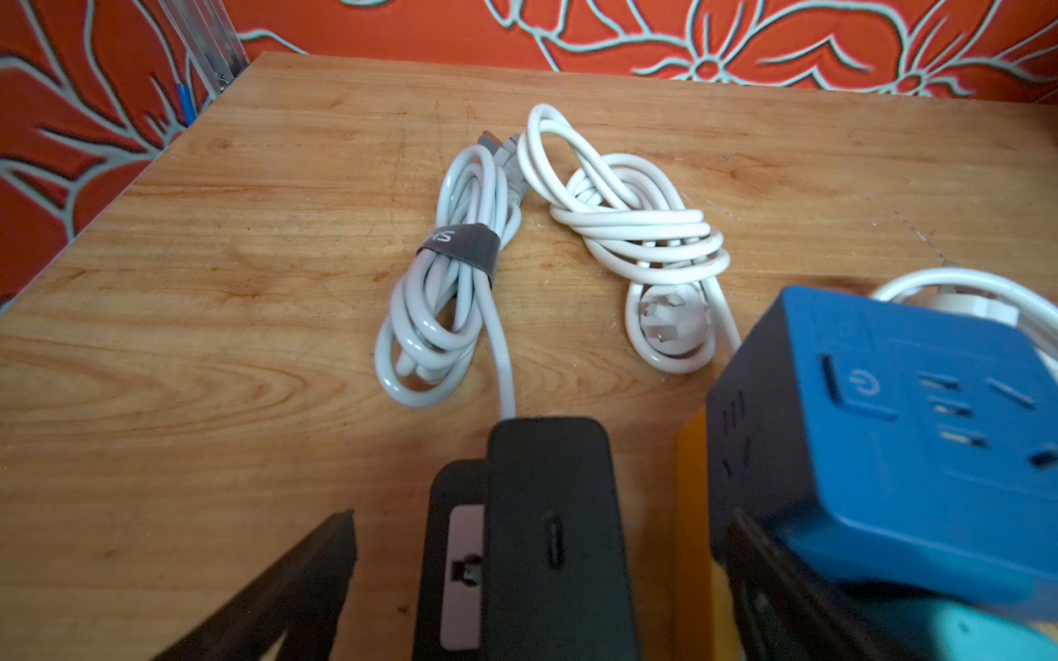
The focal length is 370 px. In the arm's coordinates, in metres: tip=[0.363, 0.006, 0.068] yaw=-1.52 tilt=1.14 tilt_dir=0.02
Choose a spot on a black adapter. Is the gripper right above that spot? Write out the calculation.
Black adapter: at (544, 504)
Spot straight below the gripper: (534, 529)
Gap right in the image ≈ 0.000 m
Gap up in the image ≈ -0.001 m
Image right, in the arm's axes = (cos(yaw), sin(yaw)) = (cos(-1.52), sin(-1.52)) = (0.051, -0.999)
Image up, in the arm's axes = (-sin(yaw), cos(yaw)) = (0.999, 0.051)
Move = gap right × image right + gap up × image up = 0.000 × (0.051, -0.999) + (-0.001) × (0.999, 0.051) = (-0.001, 0.000) m
Goal = tip + move = (0.363, 0.006) + (-0.001, 0.000) = (0.362, 0.006) m
Distance to move = √((-0.001)² + 0.000²) = 0.001 m
Lined up (within 0.02 m)? 0.001 < 0.02, so yes
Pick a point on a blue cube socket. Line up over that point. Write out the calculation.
Blue cube socket: at (881, 434)
Spot straight below the gripper: (534, 529)
Gap right in the image ≈ 0.071 m
Gap up in the image ≈ 0.010 m
Image right, in the arm's axes = (cos(yaw), sin(yaw)) = (cos(-1.52), sin(-1.52)) = (0.051, -0.999)
Image up, in the arm's axes = (-sin(yaw), cos(yaw)) = (0.999, 0.051)
Move = gap right × image right + gap up × image up = 0.071 × (0.051, -0.999) + 0.010 × (0.999, 0.051) = (0.014, -0.070) m
Goal = tip + move = (0.363, 0.006) + (0.014, -0.070) = (0.377, -0.064) m
Distance to move = √(0.014² + (-0.070)²) = 0.071 m
Lined up before moving (within 0.02 m)? 0.071 ≥ 0.02, so no
